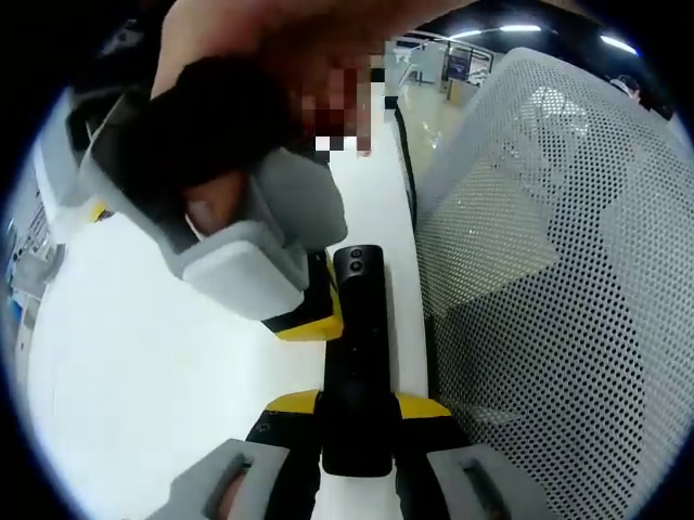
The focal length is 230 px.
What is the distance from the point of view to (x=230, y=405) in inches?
4.59

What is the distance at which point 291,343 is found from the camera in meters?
0.144

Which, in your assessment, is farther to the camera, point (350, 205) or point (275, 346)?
point (350, 205)

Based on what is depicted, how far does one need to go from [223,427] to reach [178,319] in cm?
10.1

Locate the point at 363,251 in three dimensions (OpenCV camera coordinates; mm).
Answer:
(3, -17, 150)

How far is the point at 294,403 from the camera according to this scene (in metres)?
0.087

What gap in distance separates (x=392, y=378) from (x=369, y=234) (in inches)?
4.82

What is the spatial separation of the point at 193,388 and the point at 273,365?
7.0 cm

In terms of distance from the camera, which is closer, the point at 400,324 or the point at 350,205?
the point at 400,324

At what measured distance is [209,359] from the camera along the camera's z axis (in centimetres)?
13.4

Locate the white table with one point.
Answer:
(141, 368)

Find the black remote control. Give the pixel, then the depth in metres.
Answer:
(356, 358), 0.111 metres

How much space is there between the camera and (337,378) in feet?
0.344

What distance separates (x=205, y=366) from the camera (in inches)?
5.12

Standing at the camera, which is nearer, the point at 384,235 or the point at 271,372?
the point at 271,372

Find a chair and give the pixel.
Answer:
(552, 271)

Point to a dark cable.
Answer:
[407,161]

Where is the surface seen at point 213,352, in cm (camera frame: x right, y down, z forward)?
(-10.7, 5.5, 13.7)

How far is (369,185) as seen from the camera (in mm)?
246

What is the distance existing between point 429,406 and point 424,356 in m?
0.054

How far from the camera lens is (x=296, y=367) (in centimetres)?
13.5
